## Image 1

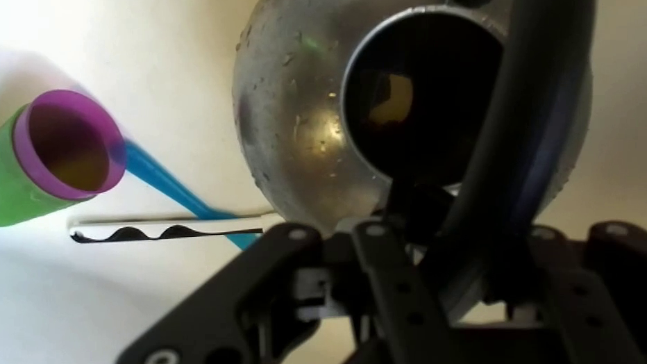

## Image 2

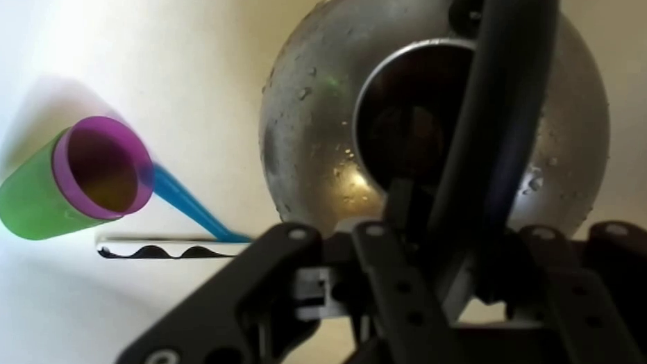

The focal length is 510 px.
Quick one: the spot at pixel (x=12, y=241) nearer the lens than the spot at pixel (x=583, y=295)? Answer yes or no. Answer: no
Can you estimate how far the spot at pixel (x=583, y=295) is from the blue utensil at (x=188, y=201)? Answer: ~375 millimeters
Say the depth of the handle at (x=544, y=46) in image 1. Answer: ~97 millimeters
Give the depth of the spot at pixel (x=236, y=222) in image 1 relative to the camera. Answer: ~427 millimeters
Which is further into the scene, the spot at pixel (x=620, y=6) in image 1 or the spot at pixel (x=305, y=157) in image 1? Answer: the spot at pixel (x=620, y=6) in image 1
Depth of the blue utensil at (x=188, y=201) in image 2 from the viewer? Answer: ~432 millimeters
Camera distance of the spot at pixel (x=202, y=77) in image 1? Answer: ~364 millimeters
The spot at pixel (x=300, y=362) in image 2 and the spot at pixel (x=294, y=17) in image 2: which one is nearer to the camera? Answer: the spot at pixel (x=300, y=362) in image 2
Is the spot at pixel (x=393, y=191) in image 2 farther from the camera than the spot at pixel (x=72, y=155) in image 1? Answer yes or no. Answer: no
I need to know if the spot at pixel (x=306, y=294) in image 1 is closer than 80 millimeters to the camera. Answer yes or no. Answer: no
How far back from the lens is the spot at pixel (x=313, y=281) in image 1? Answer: ~113 millimeters
